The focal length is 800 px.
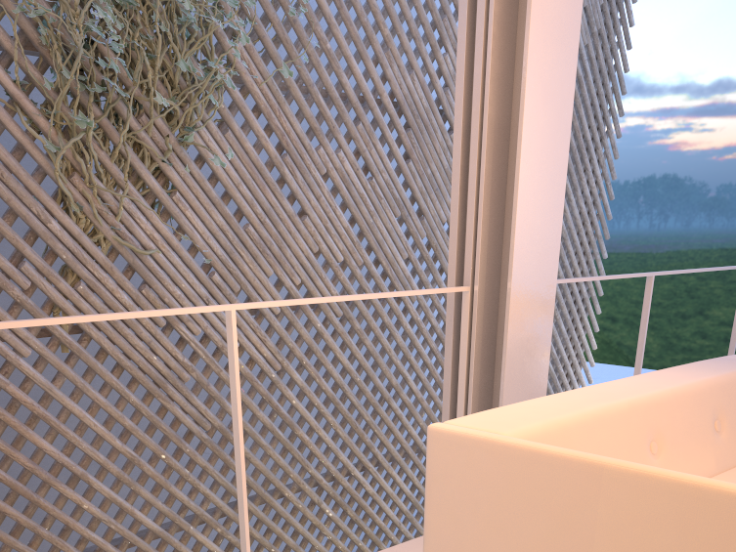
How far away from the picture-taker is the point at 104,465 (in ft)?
8.86

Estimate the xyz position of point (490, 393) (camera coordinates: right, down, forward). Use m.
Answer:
(0.26, 0.23, 1.73)

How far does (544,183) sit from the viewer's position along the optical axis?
1671 millimetres

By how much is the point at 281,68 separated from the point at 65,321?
7.47ft

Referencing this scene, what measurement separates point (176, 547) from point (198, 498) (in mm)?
1740

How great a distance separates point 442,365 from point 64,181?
7.13 feet

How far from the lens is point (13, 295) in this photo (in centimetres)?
250

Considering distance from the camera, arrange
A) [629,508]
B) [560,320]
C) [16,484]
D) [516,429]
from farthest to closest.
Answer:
[560,320] → [16,484] → [516,429] → [629,508]

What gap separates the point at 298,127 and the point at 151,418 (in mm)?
1238

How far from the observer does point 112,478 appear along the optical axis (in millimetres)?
4249

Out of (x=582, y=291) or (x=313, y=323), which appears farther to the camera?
(x=582, y=291)

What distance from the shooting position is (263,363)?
327 centimetres

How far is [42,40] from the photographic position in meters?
2.61

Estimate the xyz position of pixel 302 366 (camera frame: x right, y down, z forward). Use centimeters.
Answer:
(-28, 37, 353)

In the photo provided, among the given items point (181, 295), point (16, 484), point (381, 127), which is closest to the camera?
point (16, 484)

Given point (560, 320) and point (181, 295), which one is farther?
point (560, 320)

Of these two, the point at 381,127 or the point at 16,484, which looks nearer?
the point at 16,484

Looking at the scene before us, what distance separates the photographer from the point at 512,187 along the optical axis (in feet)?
5.61

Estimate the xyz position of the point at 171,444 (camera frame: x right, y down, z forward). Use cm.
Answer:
(-111, 89, 451)

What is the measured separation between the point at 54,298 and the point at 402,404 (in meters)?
1.96

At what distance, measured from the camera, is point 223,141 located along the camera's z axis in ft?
10.3

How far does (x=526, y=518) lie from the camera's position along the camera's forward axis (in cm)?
98

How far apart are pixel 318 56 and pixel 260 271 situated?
0.81m
